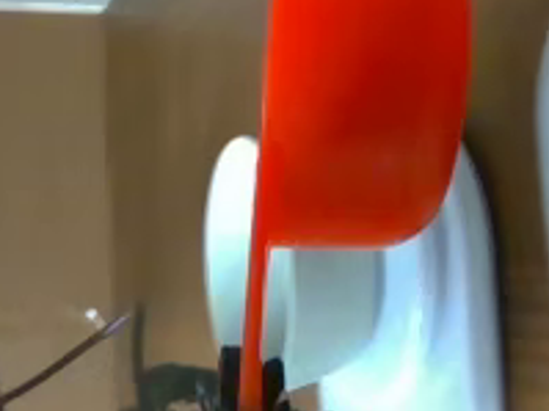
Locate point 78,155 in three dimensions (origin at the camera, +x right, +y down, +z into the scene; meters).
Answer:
(-0.266, -0.069, 1.221)

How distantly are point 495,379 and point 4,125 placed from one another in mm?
963

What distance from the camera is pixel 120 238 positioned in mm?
1159

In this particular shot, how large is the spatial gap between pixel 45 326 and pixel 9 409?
0.363ft

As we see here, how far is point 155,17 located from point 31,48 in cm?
33.3

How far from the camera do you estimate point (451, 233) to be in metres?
0.36

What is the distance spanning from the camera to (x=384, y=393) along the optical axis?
398mm

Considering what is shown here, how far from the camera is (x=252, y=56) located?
663 millimetres

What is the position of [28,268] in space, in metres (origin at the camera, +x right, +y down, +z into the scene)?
(-0.323, 0.081, 1.191)

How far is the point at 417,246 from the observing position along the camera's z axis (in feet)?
1.20

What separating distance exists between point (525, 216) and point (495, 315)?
1.66 inches

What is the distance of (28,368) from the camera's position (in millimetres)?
1177

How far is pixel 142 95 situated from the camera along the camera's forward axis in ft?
3.34

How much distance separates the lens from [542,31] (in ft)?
1.13

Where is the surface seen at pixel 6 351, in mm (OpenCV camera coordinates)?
(-343, 186, 1170)

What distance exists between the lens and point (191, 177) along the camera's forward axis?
830 mm
